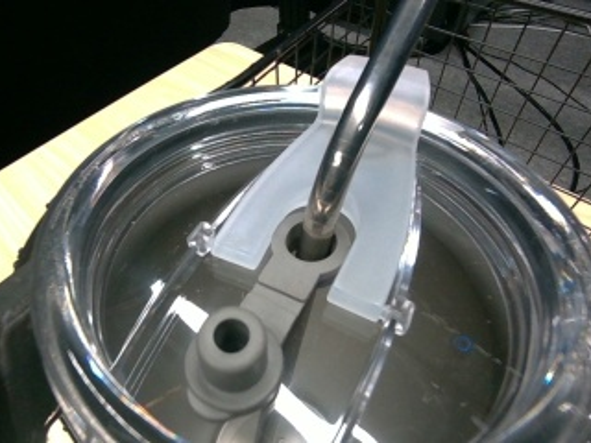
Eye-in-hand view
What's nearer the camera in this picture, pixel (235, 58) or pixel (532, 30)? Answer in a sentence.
It looks like pixel (235, 58) is nearer.
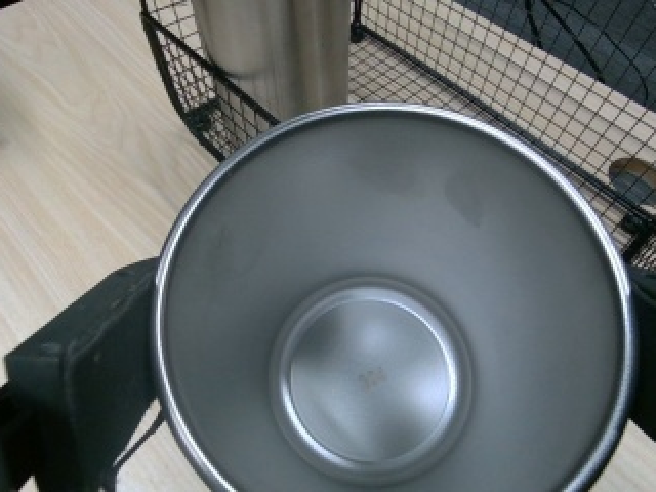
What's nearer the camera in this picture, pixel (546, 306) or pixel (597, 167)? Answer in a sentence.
It looks like pixel (546, 306) is nearer.
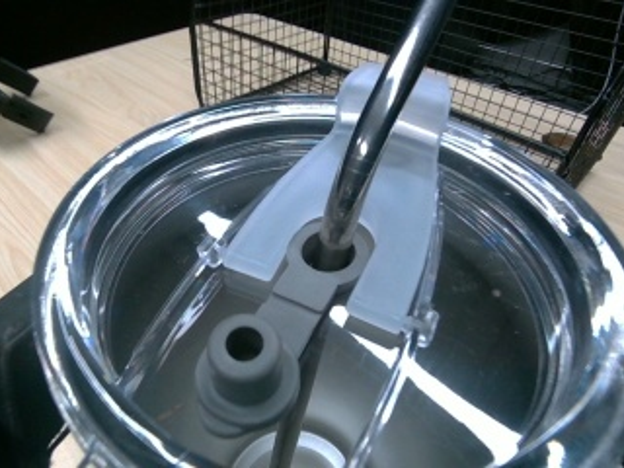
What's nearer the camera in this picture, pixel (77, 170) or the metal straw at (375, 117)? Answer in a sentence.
It looks like the metal straw at (375, 117) is nearer.
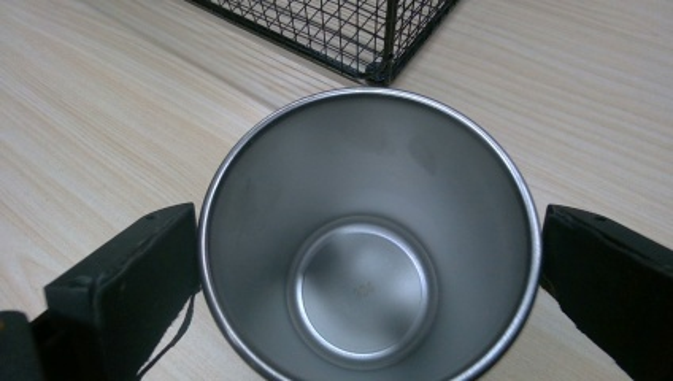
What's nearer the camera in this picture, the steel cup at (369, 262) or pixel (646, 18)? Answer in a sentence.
It looks like the steel cup at (369, 262) is nearer.
